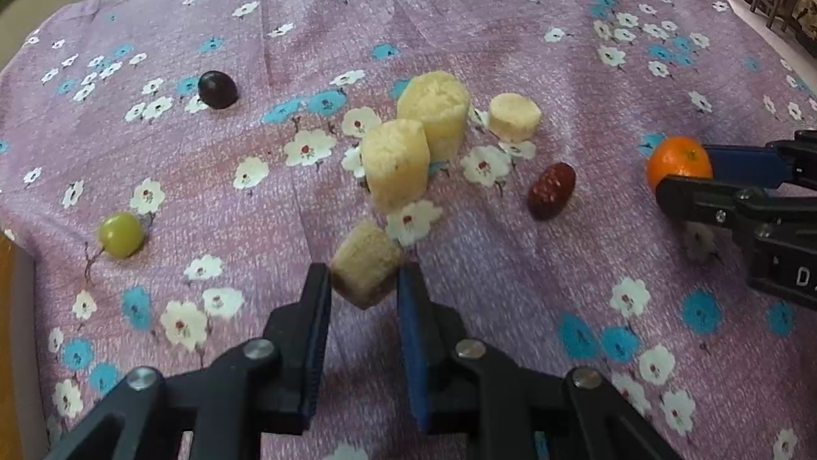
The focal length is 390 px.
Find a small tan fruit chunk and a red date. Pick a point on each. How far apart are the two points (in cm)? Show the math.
Small tan fruit chunk: pixel (366, 270), depth ≈ 11.8 cm
Red date: pixel (552, 182), depth ≈ 15.6 cm
Gap across the image ≈ 8.7 cm
Depth gap = 15.6 - 11.8 = 3.8 cm
Total distance = √(gap across the image² + depth gap²) = √(8.7² + 3.8²) = 9.5 cm
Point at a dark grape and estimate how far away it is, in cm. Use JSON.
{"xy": [217, 89], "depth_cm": 23.2}
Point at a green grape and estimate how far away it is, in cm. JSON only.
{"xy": [120, 234], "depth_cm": 17.5}
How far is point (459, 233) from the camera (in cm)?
16.4
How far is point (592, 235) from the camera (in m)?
0.155
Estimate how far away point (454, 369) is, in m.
0.072
